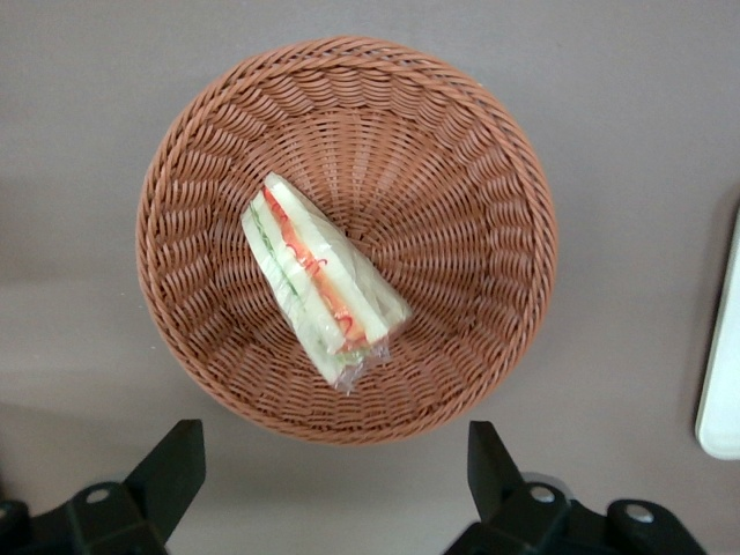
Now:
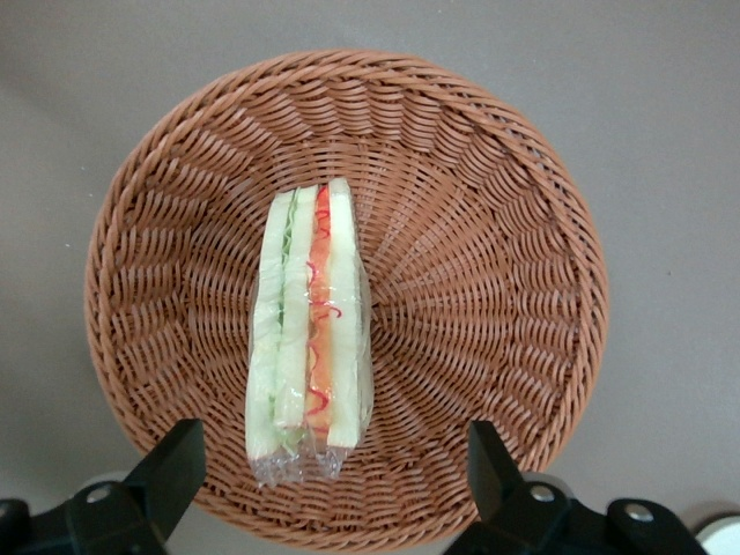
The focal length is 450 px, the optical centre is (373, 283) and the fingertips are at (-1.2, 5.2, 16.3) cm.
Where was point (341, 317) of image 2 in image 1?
[328, 262]
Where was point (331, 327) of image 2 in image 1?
[325, 273]
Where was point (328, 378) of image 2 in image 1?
[342, 304]
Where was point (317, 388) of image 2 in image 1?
[340, 315]
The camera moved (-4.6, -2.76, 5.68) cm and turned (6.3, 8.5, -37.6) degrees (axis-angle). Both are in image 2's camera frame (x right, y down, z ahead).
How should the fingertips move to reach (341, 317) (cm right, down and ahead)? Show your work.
Match in image 1: (328, 262)
Lens distortion: small
Corrected for the turn = (328, 262) rotated by (-6.3, -8.5, 37.6) degrees = (271, 263)
Disparity in x = 271 − 341 = -70 px
Pixels from centre = 271 − 373 = -102 px
Depth = (focal length × move right − pixels from centre × move ahead) / disparity = (450 × (-4.6) − (-102) × 5.68) / (-70) = (-2070 − (-579.36)) / (-70) = -1490.64 / (-70) = 21.3 cm
Right of the camera = (x − centre x) × depth / focal length = (341 − 373) × 21.3 / 450 = -1.5 cm
Down from the camera = (y − centre y) × depth / focal length = (317 − 283) × 21.3 / 450 = 1.6 cm
From the fingertips = (right, down, depth) − fingertips = (-1.5, 1.6, 21.3) − (-1.2, 5.2, 16.3) = (-0.3, -3.6, 5.0) cm
Between the fingers? no
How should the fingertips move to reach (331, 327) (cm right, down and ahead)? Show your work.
Match in image 1: (325, 273)
Lens distortion: small
Corrected for the turn = (325, 273) rotated by (-6.3, -8.5, 37.6) degrees = (261, 270)
Disparity in x = 261 − 331 = -70 px
Pixels from centre = 261 − 373 = -112 px
Depth = (focal length × move right − pixels from centre × move ahead) / disparity = (450 × (-4.6) − (-112) × 5.68) / (-70) = (-2070 − (-636.16)) / (-70) = -1433.84 / (-70) = 20.5 cm
Right of the camera = (x − centre x) × depth / focal length = (331 − 373) × 20.5 / 450 = -1.9 cm
Down from the camera = (y − centre y) × depth / focal length = (327 − 283) × 20.5 / 450 = 2.0 cm
From the fingertips = (right, down, depth) − fingertips = (-1.9, 2.0, 20.5) − (-1.2, 5.2, 16.3) = (-0.7, -3.2, 4.2) cm
Between the fingers? no
